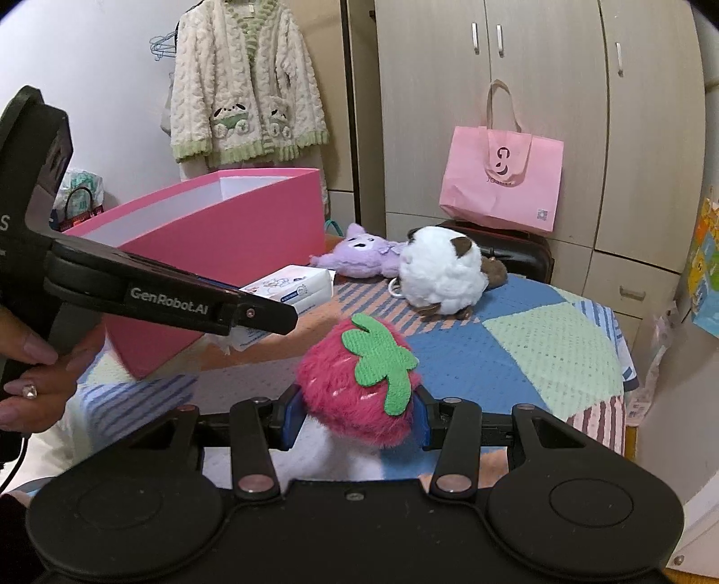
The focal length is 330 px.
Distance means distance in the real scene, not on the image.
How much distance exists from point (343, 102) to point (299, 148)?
0.792 ft

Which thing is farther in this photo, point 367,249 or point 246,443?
point 367,249

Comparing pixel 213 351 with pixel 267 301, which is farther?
pixel 213 351

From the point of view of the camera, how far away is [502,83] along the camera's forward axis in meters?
0.690

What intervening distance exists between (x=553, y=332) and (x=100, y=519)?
31.2 cm

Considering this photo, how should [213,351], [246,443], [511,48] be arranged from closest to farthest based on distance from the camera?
[246,443] → [213,351] → [511,48]

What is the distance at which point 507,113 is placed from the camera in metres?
0.732

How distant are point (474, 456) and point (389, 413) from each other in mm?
53

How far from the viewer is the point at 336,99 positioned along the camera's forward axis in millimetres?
1055

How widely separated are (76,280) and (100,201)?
1393 millimetres

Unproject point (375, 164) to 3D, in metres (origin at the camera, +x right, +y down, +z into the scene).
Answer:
(0.088, -0.582, 1.217)

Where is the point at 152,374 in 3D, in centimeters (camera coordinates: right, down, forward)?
(-16.5, 5.0, 23.7)

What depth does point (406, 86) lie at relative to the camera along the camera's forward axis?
82.8cm

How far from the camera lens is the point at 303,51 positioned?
2.931 feet

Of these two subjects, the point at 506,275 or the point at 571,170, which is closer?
the point at 506,275

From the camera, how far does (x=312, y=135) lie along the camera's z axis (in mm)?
1030

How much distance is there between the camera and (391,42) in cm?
76.7

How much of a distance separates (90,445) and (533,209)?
2.946 ft

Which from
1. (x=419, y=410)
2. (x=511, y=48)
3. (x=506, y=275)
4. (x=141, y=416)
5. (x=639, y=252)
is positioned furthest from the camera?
(x=639, y=252)

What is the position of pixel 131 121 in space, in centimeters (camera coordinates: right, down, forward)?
(-97.6, -84.6, 105.5)

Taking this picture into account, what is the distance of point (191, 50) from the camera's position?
674 millimetres

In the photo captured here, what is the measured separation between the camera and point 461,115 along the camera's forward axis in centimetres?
80.0

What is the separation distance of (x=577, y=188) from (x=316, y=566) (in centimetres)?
101.3
